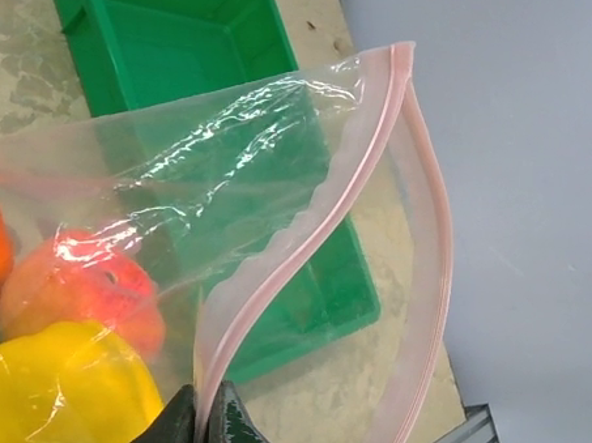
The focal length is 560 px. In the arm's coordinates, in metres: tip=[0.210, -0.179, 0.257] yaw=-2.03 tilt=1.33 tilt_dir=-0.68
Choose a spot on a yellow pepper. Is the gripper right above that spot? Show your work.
Yellow pepper: pixel (35, 408)
Going straight down, the gripper lands at: (97, 418)
Error right in the picture ≈ -0.017 m
Error up in the picture ≈ 0.003 m
Picture right, in the arm's axes = (cos(yaw), sin(yaw)) = (cos(-2.03), sin(-2.03)) = (-0.443, -0.896)
Picture up, in the arm's axes = (-sin(yaw), cos(yaw)) = (0.896, -0.443)
Move = error right × picture right + error up × picture up = -0.017 × (-0.443, -0.896) + 0.003 × (0.896, -0.443) = (0.010, 0.014) m
Target = tip + move = (0.210, -0.179) + (0.010, 0.014) = (0.220, -0.165) m
Length of the move = √(0.010² + 0.014²) = 0.017 m
Lined up (within 0.02 m)? 0.017 < 0.02, so yes
